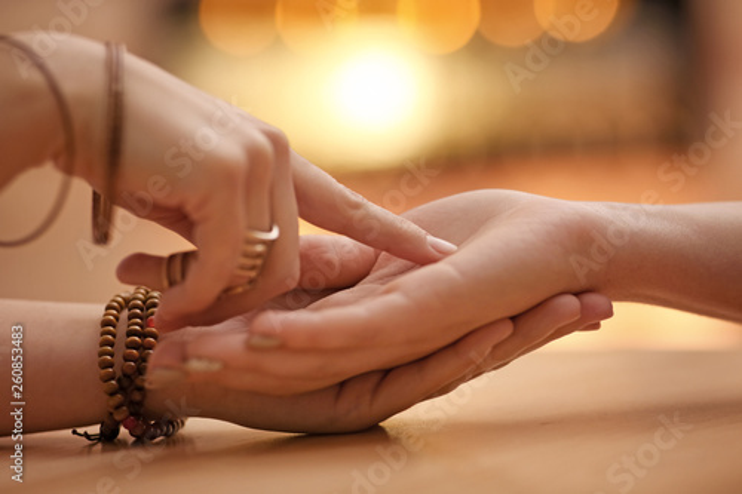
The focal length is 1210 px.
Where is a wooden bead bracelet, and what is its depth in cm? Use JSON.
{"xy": [131, 370], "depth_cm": 48.4}
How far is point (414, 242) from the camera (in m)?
0.485
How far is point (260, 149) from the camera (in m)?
0.405
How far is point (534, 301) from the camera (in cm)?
48.2
